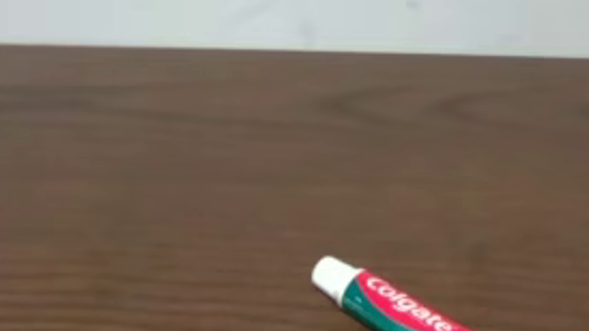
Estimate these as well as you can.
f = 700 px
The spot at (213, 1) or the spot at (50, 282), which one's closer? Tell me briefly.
That's the spot at (50, 282).
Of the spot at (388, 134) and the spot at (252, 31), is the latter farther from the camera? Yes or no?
Yes
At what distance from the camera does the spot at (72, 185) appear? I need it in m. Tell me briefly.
The depth is 0.452 m.
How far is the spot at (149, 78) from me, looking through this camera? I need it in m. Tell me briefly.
0.576 m, roughly.
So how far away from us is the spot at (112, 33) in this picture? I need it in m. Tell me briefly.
Looks like 0.627 m.
